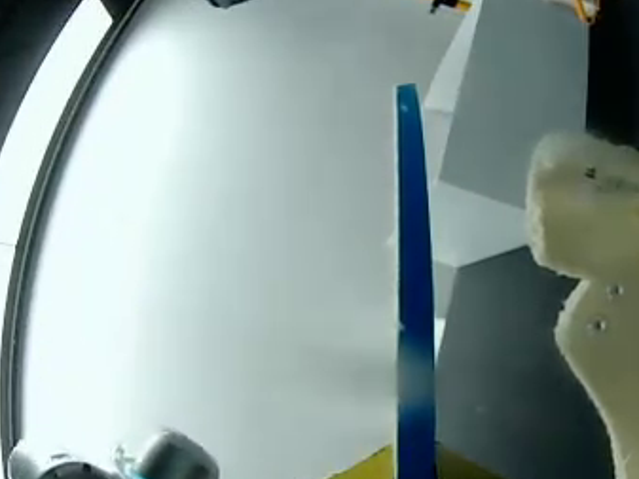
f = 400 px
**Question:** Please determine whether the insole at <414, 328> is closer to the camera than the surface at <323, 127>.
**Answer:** yes

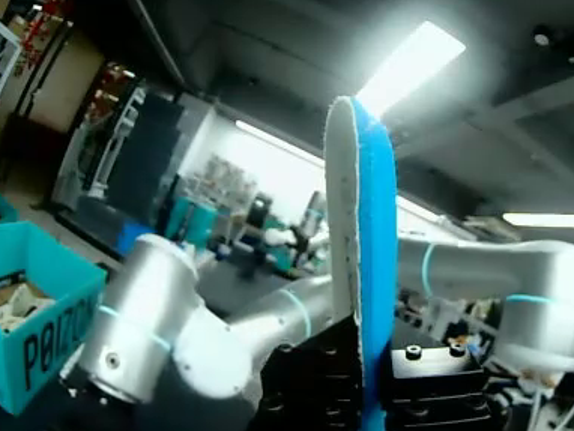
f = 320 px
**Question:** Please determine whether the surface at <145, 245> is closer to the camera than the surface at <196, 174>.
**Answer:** yes

